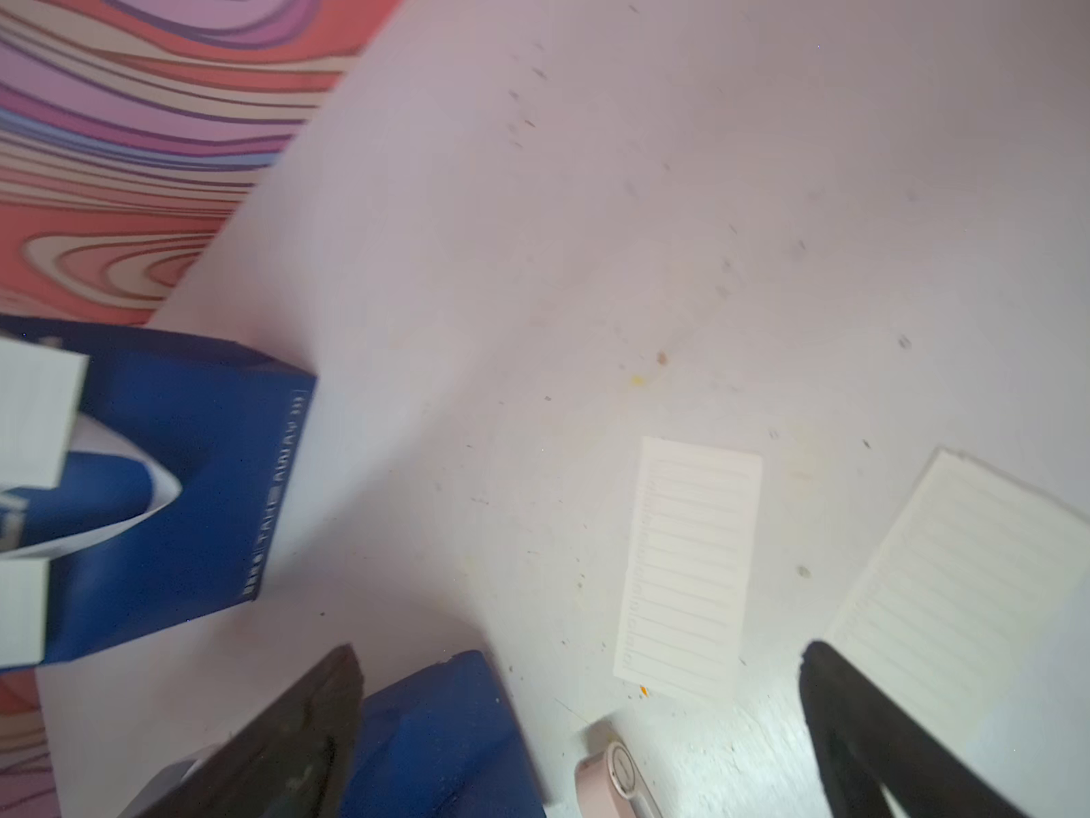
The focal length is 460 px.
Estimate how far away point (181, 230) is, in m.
0.473
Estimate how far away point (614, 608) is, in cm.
29.3
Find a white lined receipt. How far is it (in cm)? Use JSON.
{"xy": [699, 487], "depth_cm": 27.9}
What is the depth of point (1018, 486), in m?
0.223
